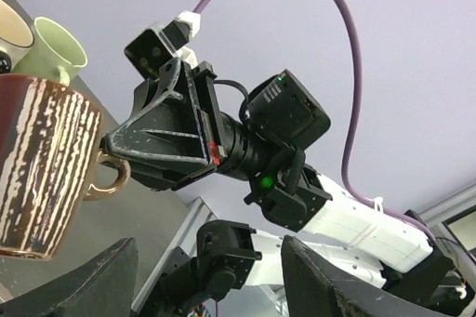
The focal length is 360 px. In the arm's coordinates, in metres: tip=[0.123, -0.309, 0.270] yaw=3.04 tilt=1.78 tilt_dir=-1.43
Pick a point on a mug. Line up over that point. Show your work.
Mug: at (36, 138)
Going straight down, the gripper lands: below the picture
Offset right in the picture: about -0.077 m
Offset up in the picture: about 0.049 m
Picture right, in the arm's axes = (cos(yaw), sin(yaw)) = (cos(3.04), sin(3.04)) = (-0.995, 0.101)
Picture up, in the arm's axes = (-sin(yaw), cos(yaw)) = (-0.101, -0.995)
Move = offset right * picture right + offset up * picture up = -0.077 * (-0.995, 0.101) + 0.049 * (-0.101, -0.995) = (0.072, -0.057) m
Goal = tip + move = (0.123, -0.309) + (0.072, -0.057) = (0.195, -0.366) m
Length of the move = sqrt(0.072^2 + (-0.057)^2) = 0.092 m
Lined up to begin with (within 0.02 m)? 0.092 >= 0.02, so no
